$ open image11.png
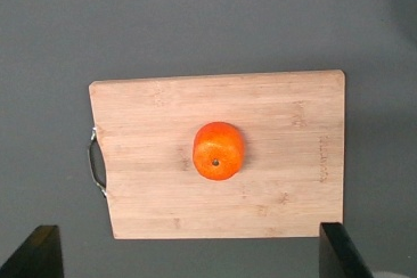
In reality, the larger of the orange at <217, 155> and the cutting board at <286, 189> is the cutting board.
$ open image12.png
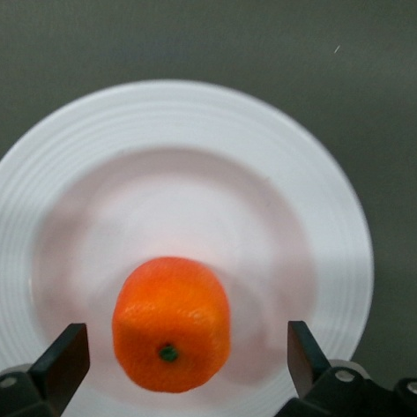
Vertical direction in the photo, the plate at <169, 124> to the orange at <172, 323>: down.
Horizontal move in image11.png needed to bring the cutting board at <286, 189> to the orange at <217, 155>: left.
